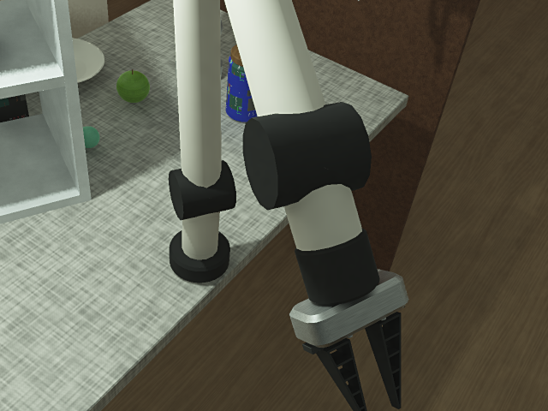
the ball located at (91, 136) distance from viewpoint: 4.1 feet
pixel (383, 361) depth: 1.9 feet
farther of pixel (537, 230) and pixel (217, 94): Pixel (537, 230)
